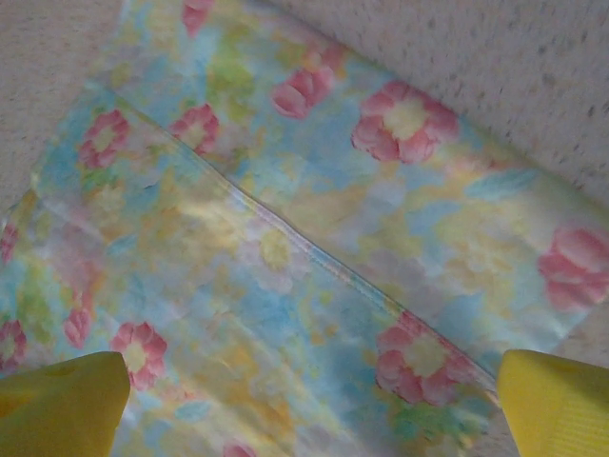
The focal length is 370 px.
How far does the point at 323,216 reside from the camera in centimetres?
21.6

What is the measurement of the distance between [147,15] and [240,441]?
0.313m

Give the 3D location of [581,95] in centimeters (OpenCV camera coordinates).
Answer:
(13.1, -6.5, 17.5)

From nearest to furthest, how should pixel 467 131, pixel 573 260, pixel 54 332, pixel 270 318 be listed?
1. pixel 573 260
2. pixel 467 131
3. pixel 270 318
4. pixel 54 332

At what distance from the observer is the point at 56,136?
310 millimetres

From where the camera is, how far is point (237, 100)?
24.7 cm

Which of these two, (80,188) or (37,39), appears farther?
(37,39)

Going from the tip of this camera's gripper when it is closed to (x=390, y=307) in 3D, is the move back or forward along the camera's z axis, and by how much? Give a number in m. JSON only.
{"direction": "forward", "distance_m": 0.103}

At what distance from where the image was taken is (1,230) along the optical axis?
32.5cm

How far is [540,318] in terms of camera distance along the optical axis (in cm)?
17.1

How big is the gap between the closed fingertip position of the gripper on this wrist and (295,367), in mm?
126

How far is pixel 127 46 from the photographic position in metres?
0.293

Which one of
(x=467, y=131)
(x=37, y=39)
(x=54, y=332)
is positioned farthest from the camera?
(x=37, y=39)

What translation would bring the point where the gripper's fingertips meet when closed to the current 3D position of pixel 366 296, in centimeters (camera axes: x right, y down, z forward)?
(3.2, 0.0, 10.8)

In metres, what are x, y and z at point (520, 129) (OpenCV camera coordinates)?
(0.106, -0.051, 0.183)

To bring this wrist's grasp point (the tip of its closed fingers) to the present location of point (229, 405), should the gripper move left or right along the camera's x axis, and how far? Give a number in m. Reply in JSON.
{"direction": "left", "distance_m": 0.046}

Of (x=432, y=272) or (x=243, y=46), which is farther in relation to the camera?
(x=243, y=46)

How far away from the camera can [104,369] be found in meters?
0.085

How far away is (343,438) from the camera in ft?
0.640

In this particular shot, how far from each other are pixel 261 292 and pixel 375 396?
8.6 cm

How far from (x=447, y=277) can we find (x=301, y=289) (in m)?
0.080

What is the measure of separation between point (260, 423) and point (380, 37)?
0.761 ft

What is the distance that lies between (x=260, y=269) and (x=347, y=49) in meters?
0.143

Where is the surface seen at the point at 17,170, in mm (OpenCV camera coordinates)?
(-256, -55, 327)

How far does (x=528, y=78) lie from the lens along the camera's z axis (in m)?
0.184

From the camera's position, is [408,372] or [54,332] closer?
[408,372]

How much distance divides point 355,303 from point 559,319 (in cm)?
9.6
